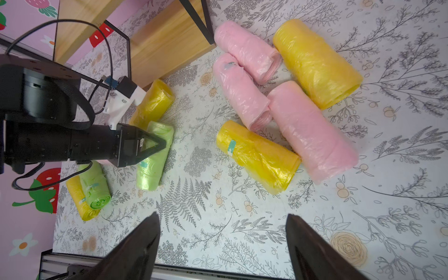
If the image were wrongly displayed as its mirror image, which way would one look from the pale pink roll at 259,57 to find the yellow roll at 329,79, left or right? Left.
If you counted objects on each side of the photo's vertical midline, which side's count, right or left, would include the yellow roll at 329,79? Right.
Which way does the pale pink roll at 259,57 slide in the picture if it's pulled toward the light green roll at 150,167, left or right? Left.
Would the yellow roll at 329,79 take up more of the picture if it were relocated to the light green roll at 150,167's position? No.
